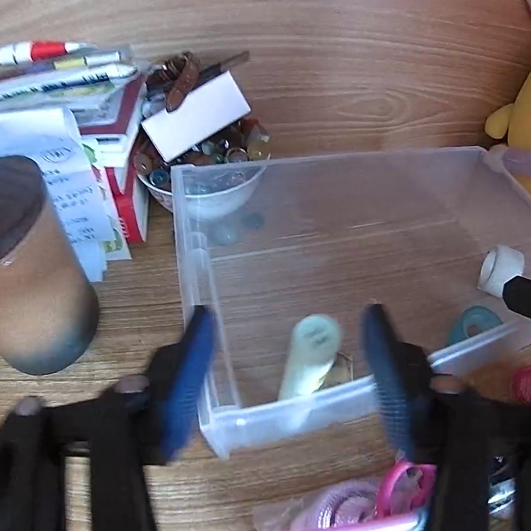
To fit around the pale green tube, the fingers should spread 15 mm.
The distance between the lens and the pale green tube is 112 mm.
